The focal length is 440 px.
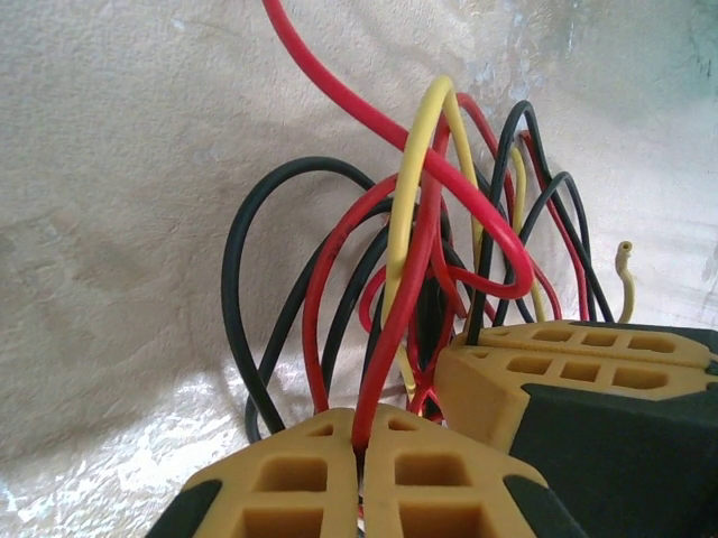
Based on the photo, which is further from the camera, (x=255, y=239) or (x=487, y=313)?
(x=487, y=313)

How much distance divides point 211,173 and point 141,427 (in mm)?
58

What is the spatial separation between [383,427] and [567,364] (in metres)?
0.05

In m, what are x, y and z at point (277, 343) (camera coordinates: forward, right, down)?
(0.101, -0.018, 0.018)

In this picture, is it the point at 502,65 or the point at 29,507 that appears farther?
the point at 502,65

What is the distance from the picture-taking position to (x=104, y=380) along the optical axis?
0.290 ft

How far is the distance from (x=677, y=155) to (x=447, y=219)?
0.23 m

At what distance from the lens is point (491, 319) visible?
0.17 meters

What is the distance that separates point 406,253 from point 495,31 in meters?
0.11

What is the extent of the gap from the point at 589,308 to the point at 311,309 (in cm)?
16.3

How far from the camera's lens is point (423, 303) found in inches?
5.24

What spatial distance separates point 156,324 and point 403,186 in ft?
0.20

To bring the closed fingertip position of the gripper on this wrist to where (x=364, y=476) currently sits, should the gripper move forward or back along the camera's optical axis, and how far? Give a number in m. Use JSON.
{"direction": "back", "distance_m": 0.030}

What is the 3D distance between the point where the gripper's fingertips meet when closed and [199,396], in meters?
0.04

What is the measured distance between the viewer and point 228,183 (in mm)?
95

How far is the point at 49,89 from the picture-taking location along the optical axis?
72mm

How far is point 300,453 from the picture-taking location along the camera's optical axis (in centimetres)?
7.2

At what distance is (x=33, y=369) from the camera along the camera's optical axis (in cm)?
8.0

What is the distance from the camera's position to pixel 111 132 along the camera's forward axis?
0.08 m

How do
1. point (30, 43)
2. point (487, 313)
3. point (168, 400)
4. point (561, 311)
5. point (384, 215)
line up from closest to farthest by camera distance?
point (30, 43), point (168, 400), point (384, 215), point (487, 313), point (561, 311)

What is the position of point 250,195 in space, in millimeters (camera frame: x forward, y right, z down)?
(94, -22, -15)

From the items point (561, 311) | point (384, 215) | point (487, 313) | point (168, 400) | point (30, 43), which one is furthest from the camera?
point (561, 311)

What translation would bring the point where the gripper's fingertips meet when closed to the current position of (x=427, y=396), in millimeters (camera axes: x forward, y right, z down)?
(52, 24, 9)

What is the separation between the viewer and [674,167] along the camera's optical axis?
280 millimetres

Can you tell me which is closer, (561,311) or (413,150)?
(413,150)

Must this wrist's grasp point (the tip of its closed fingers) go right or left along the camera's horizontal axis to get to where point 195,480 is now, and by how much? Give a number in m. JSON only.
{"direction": "left", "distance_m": 0.024}

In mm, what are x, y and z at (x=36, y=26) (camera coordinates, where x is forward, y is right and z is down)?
(69, -51, -38)
